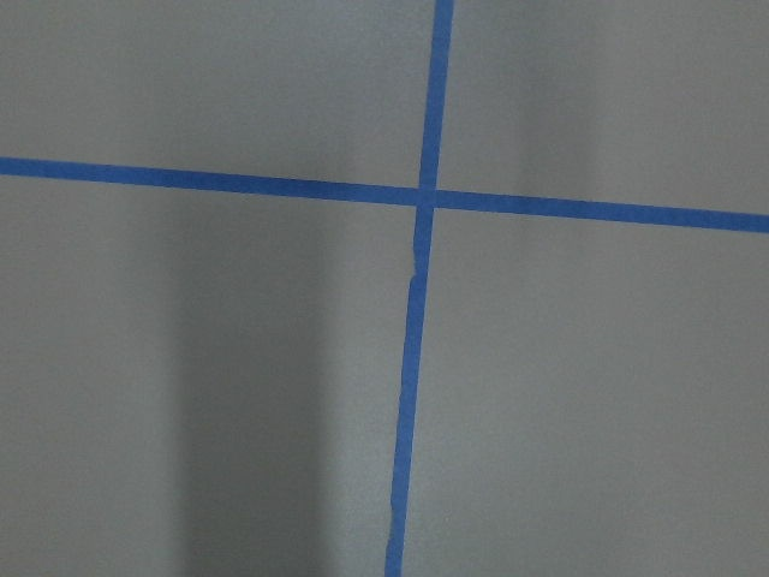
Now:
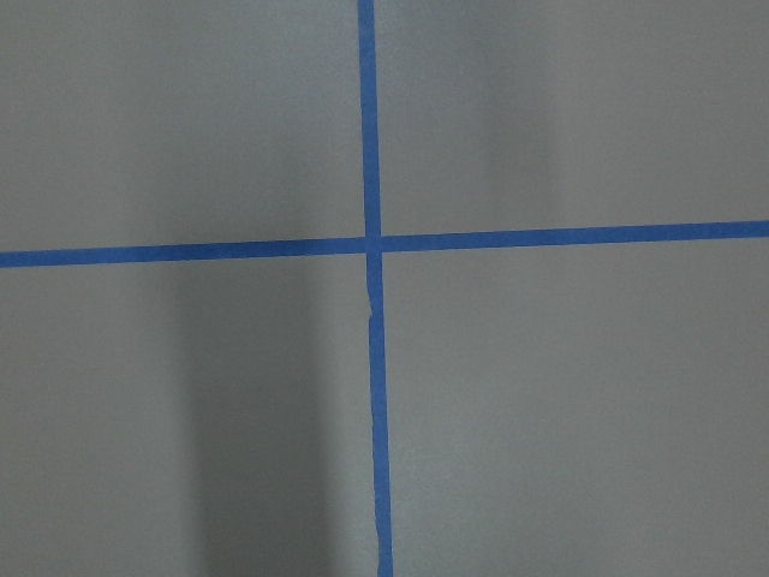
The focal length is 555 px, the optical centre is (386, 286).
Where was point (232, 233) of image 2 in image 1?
[271, 167]
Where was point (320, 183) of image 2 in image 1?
[375, 122]
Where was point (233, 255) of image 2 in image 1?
[270, 191]
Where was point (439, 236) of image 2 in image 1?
[499, 197]
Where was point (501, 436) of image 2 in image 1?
[538, 423]
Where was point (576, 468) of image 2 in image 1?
[613, 465]
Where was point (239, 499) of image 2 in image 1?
[248, 455]
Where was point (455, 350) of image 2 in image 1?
[501, 324]
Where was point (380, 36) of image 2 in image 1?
out of view
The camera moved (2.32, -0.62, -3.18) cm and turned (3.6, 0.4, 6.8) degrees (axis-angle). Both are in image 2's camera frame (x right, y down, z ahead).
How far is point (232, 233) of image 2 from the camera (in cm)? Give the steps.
In image 1: (271, 167)
Lens distortion: small
Corrected for the turn = (271, 167) rotated by (-3.6, -0.4, -6.8) degrees = (257, 217)
Parallax in x = 257 - 232 = 25 px
Pixels from centre = 257 - 386 = -129 px
Depth = (focal length * move right - pixels from centre * move ahead) / parallax = (555 * 2.32 - (-129) * (-3.18)) / 25 = (1287.6 - 410.22) / 25 = 877.38 / 25 = 35.1 cm
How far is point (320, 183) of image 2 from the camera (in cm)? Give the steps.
In image 1: (375, 122)
Lens distortion: small
Corrected for the turn = (375, 122) rotated by (-3.6, -0.4, -6.8) degrees = (354, 162)
Parallax in x = 354 - 320 = 34 px
Pixels from centre = 354 - 386 = -32 px
Depth = (focal length * move right - pixels from centre * move ahead) / parallax = (555 * 2.32 - (-32) * (-3.18)) / 34 = (1287.6 - 101.76) / 34 = 1185.84 / 34 = 34.9 cm
